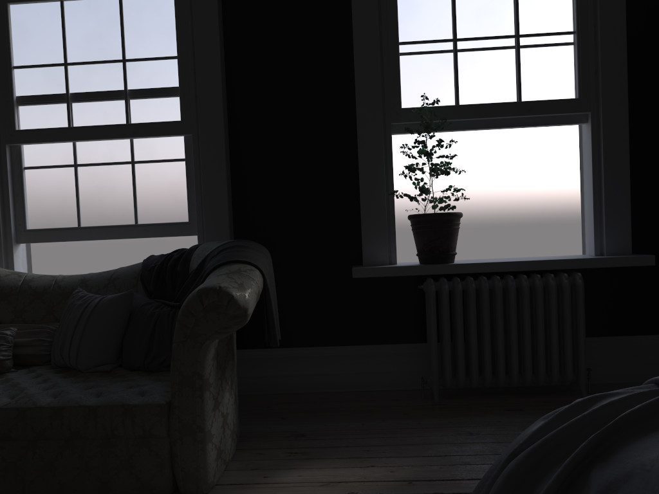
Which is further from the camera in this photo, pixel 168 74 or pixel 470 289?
pixel 168 74

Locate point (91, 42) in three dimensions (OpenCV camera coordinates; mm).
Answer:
(-1703, -1545, 4086)

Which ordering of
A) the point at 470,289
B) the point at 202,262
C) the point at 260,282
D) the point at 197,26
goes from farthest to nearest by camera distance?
the point at 197,26
the point at 470,289
the point at 202,262
the point at 260,282

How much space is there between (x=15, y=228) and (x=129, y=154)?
3.29 feet

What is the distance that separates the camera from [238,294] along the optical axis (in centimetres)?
251

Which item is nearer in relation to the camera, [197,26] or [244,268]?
[244,268]

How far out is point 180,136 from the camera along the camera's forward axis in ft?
13.6

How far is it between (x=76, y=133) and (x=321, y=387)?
2.54 metres

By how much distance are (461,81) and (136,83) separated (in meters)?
2.30

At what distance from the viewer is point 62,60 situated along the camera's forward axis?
4101 mm

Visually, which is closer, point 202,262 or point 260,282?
point 260,282

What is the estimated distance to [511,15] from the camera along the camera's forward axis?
3.93m

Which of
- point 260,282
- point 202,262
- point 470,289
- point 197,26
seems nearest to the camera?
point 260,282

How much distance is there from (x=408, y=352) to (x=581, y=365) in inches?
45.1

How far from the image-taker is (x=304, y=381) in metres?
4.15

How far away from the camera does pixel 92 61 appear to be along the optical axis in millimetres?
4089

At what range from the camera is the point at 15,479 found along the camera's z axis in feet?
8.45

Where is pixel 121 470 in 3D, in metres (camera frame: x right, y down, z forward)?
(-0.93, 0.94, 2.54)

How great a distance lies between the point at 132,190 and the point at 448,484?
2955mm

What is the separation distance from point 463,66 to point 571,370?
2.18 meters

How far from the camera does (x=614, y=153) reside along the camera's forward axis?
153 inches

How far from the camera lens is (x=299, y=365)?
4.17m

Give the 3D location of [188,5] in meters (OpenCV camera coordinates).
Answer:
(-0.99, -1.78, 4.02)
